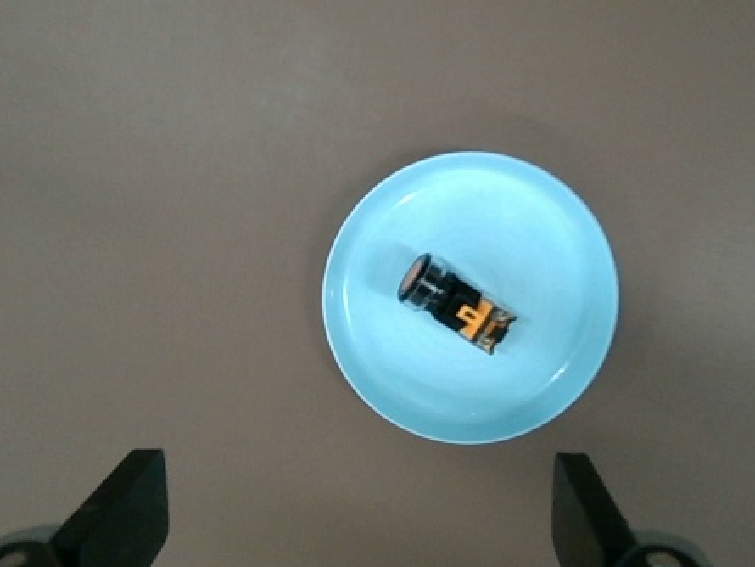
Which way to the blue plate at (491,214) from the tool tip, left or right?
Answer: Right, no doubt.
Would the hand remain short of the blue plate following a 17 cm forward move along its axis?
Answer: Yes.
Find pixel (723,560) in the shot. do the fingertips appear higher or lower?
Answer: In the shot, the fingertips appear higher than pixel (723,560).
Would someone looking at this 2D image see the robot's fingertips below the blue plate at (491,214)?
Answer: Yes.
